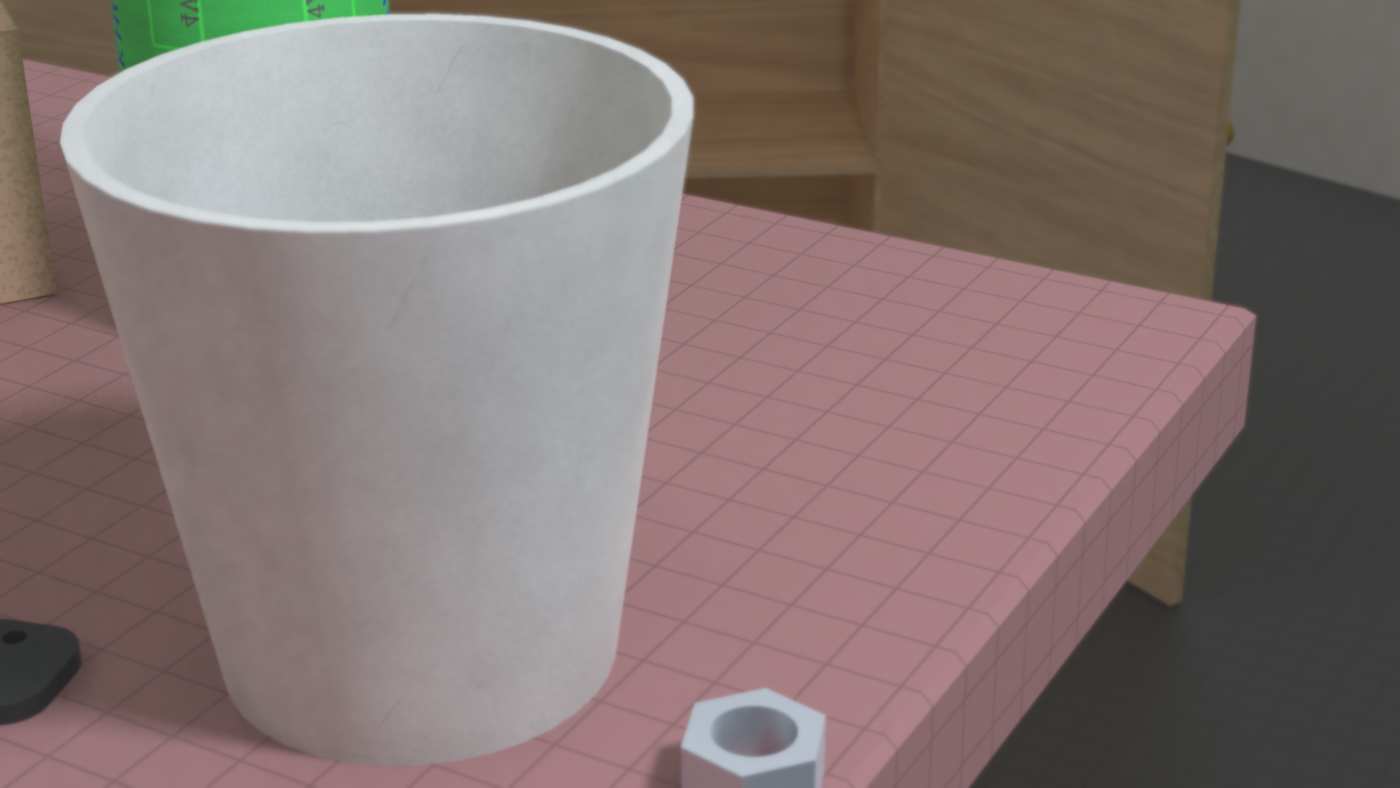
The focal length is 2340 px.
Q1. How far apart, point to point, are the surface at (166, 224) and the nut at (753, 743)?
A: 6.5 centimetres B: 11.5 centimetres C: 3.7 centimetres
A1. B

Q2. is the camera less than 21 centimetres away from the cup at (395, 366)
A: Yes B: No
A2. B

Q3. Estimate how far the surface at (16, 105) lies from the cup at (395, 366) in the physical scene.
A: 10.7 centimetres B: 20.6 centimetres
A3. B

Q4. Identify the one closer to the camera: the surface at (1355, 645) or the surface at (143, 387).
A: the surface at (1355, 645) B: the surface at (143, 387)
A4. B

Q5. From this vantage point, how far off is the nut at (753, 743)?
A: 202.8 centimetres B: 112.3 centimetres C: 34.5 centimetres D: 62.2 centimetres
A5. C

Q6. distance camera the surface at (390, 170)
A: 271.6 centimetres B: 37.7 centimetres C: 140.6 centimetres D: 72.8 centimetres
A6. B

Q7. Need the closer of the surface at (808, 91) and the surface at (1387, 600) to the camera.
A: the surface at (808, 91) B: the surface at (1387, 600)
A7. B

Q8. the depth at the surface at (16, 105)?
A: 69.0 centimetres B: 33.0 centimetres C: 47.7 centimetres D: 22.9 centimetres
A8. C

